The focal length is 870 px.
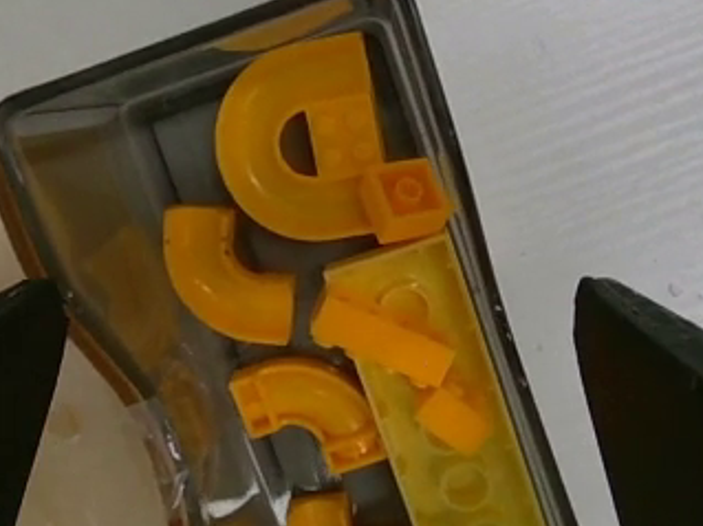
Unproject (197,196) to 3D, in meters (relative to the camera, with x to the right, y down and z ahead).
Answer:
(-0.039, -0.017, 0.218)

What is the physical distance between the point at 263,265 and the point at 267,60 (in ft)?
0.169

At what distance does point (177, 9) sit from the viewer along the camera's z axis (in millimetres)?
210

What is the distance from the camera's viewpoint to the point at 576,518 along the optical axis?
0.235 m

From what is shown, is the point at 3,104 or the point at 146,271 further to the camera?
the point at 146,271

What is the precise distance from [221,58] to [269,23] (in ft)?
0.183

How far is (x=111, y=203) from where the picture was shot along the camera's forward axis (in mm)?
201

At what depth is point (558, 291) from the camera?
0.221 metres

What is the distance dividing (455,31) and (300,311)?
80 mm

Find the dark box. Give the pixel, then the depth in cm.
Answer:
[411, 18], 14.6 cm

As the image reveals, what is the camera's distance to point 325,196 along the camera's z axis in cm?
20.7

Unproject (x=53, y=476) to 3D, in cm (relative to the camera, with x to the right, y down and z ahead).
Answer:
(-8.2, 5.8, 24.0)

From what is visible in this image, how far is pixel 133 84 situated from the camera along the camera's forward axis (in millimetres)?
176

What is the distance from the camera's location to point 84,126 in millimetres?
190

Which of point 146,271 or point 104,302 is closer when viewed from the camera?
point 104,302

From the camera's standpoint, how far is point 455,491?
219mm

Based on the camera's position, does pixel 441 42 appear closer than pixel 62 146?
No

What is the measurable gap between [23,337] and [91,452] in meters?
0.112
